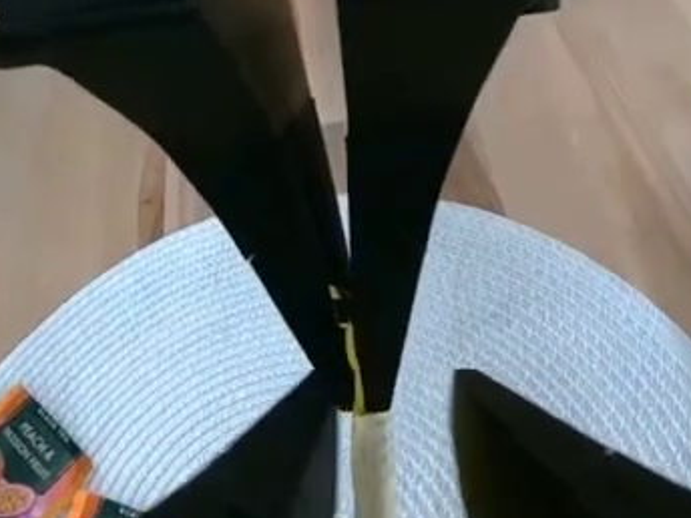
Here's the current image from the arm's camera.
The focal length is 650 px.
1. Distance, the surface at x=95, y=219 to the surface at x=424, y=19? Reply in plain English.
They're about 12.5 inches apart.
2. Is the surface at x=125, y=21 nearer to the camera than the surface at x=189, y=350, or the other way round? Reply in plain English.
The surface at x=125, y=21.
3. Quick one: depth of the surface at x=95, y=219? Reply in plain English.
It's 14.1 inches away.
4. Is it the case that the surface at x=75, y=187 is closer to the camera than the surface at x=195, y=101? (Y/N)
N
